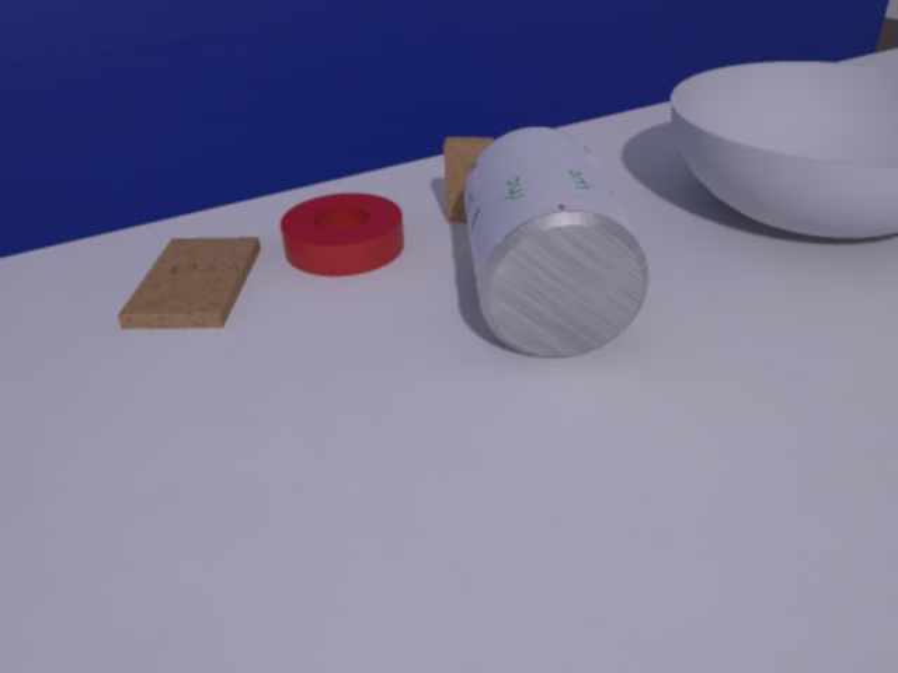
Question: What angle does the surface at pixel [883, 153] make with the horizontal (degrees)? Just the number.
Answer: 43

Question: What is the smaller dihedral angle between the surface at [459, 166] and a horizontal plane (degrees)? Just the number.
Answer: 90

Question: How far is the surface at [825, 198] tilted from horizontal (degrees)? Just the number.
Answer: 68

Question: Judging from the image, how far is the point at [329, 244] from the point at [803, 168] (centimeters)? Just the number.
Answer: 24.5

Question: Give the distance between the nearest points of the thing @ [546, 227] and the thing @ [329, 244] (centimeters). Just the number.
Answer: 4.0

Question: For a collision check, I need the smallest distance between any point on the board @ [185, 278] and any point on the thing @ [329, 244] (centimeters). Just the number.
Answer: 1.5

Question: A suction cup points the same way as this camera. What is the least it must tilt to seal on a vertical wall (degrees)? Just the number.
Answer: 35

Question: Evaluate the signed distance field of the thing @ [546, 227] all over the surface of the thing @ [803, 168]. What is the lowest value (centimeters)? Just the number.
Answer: 6.1

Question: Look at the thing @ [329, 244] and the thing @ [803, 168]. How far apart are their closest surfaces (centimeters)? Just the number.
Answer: 16.7

